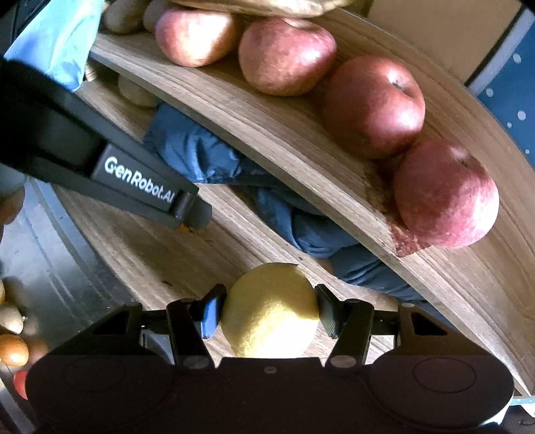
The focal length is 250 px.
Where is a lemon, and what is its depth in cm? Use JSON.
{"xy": [270, 317], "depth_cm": 11.1}
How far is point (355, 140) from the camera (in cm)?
13.3
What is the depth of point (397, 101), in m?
0.110
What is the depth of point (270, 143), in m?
0.146
